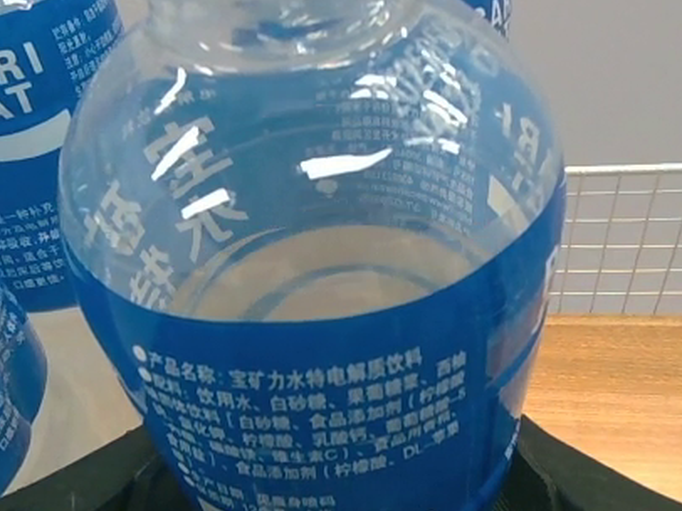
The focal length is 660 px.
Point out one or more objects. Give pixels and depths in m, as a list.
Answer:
- upright bottle (314, 323): 0.061 m

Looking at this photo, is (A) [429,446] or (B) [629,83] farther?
(B) [629,83]

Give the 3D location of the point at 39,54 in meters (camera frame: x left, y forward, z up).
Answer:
(0.060, 0.135, 0.040)

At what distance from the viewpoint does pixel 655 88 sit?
52.3 centimetres

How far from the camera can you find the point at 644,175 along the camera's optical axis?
0.766 ft

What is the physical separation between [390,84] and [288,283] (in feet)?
0.071

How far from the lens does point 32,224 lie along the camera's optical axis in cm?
14.4

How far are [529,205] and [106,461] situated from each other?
2.71 inches

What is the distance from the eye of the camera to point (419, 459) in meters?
0.076

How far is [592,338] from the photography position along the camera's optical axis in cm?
26.1

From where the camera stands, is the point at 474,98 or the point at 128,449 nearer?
the point at 474,98

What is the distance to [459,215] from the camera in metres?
0.064

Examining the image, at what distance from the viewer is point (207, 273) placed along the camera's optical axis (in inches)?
2.48

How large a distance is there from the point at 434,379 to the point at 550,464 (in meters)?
0.034

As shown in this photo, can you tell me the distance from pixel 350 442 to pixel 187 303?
2.3cm

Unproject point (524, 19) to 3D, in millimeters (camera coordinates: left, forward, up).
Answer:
(-131, 481, 167)

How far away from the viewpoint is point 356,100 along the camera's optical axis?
0.064 metres

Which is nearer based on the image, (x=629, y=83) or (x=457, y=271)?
(x=457, y=271)
